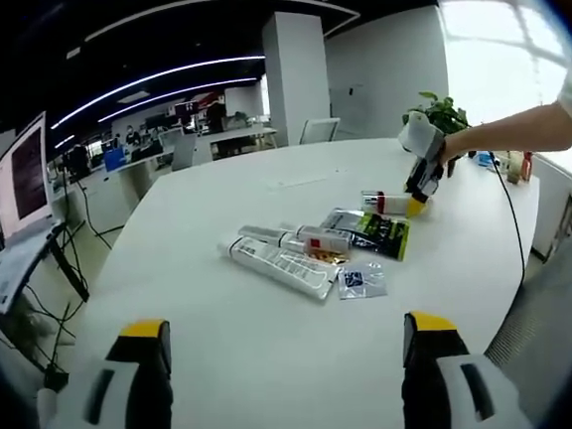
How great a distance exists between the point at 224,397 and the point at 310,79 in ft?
10.46

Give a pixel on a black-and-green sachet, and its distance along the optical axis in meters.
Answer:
(369, 232), 0.344 meters

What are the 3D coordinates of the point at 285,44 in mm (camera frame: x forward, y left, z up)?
(2155, 10, 2300)

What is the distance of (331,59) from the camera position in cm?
306.8

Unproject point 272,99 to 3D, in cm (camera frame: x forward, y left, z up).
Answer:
(285.0, 20.3, 173.5)

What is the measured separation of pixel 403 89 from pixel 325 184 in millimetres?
2641

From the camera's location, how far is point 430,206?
1.367 feet

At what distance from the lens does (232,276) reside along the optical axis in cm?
29.0

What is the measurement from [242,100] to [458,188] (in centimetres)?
592.8

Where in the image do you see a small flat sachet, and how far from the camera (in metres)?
[361,279], 0.256 metres

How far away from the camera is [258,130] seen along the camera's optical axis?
8.939ft

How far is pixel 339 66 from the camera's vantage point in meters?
2.98

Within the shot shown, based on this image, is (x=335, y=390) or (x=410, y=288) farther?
(x=410, y=288)

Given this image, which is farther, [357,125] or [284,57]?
[357,125]

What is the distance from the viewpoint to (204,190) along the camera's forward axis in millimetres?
650

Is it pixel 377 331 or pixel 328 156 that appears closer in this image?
pixel 377 331

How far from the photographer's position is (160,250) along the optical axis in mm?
362

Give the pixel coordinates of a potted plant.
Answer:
(441, 111)

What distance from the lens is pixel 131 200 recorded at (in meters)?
2.06

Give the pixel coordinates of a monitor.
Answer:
[22, 175]

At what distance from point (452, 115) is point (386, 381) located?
42.68 inches
